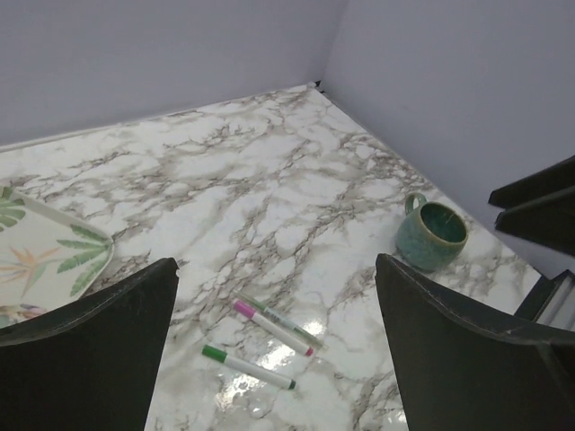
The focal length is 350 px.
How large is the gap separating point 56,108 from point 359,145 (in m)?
0.603

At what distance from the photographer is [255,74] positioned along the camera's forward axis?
0.819 m

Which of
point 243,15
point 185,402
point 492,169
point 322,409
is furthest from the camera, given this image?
point 492,169

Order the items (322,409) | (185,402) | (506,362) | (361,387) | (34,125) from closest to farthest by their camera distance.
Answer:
(506,362) < (185,402) < (322,409) < (361,387) < (34,125)

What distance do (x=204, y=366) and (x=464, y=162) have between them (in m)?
0.677

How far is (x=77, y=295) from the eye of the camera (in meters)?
0.435

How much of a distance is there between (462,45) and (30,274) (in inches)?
32.83

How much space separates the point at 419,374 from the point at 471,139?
2.530ft

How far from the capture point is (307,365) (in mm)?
461

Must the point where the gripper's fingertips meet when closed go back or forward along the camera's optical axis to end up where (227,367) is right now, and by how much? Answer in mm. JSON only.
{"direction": "forward", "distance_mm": 285}

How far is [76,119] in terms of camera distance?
2.035 ft

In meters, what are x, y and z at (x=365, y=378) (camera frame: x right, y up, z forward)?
(0.101, -0.213, 0.469)

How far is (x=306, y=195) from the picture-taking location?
668mm

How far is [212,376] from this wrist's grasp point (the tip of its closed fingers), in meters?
0.335

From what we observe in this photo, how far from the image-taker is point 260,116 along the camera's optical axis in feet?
2.619

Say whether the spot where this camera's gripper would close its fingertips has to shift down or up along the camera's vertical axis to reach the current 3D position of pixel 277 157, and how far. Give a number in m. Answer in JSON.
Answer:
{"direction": "up", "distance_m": 0.145}

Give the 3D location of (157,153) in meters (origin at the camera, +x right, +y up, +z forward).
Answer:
(-0.242, 0.120, 0.641)

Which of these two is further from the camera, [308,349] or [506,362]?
[308,349]

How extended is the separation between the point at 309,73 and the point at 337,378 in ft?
2.520

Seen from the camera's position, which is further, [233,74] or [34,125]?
[233,74]

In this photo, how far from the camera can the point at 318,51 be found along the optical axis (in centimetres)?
90.3

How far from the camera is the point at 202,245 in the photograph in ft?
1.769

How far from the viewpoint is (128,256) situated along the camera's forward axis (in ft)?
1.628

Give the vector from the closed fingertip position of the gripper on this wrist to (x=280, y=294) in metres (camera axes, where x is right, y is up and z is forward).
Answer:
(-0.007, -0.091, 0.370)

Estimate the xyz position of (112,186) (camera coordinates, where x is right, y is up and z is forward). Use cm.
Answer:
(-28.8, 5.5, 56.9)
